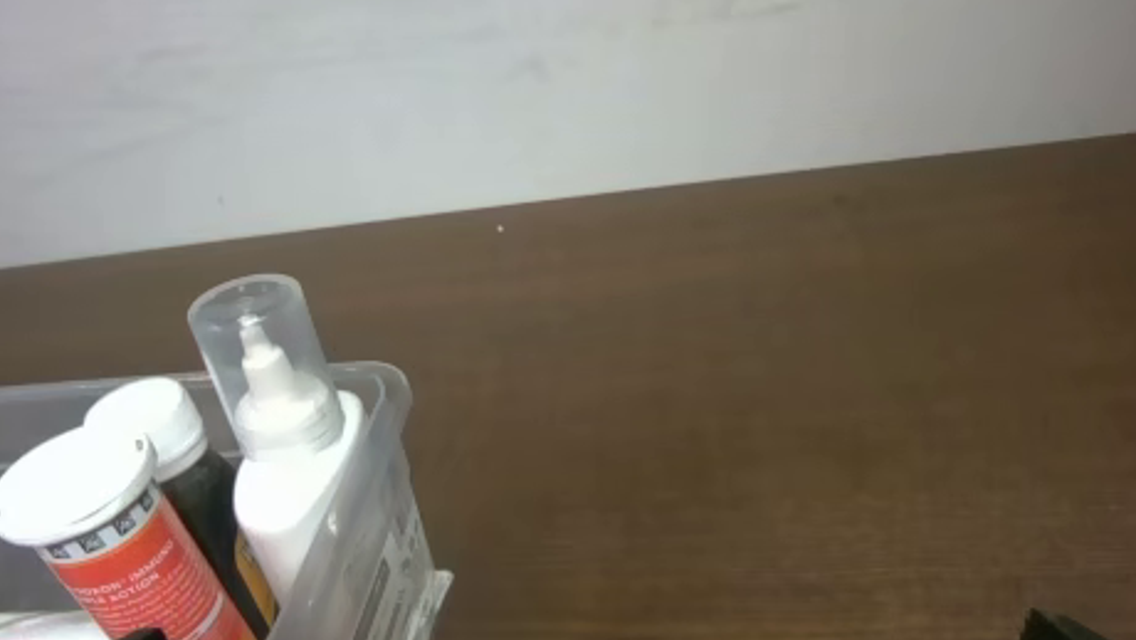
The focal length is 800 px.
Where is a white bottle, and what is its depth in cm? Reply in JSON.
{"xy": [295, 418], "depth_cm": 21.2}
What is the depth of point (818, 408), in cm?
36.8
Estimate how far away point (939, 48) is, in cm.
52.8
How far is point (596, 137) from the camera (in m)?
0.586
